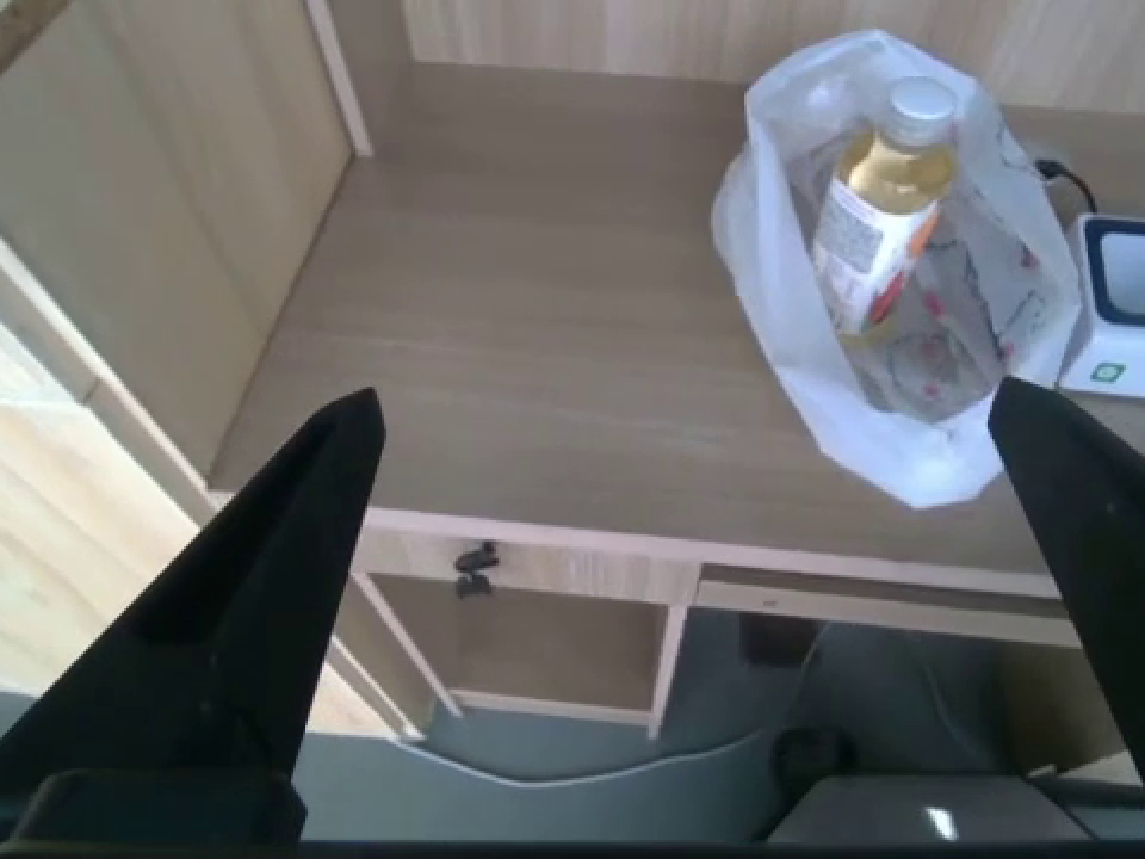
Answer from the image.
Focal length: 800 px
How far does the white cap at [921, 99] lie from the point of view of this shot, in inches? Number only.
16.3
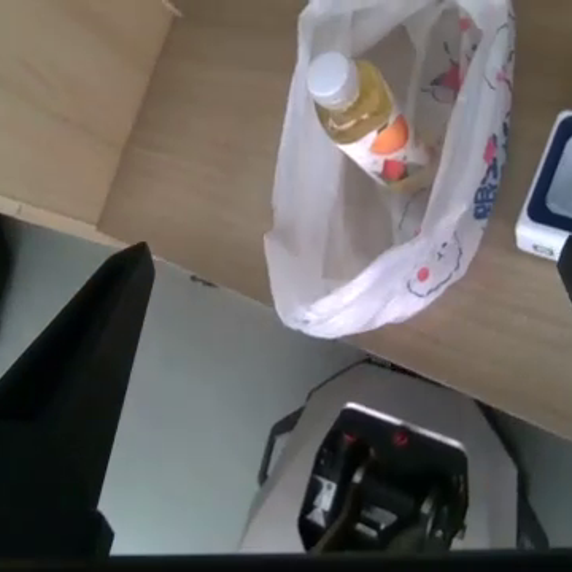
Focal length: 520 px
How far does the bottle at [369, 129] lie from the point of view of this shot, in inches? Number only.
16.6
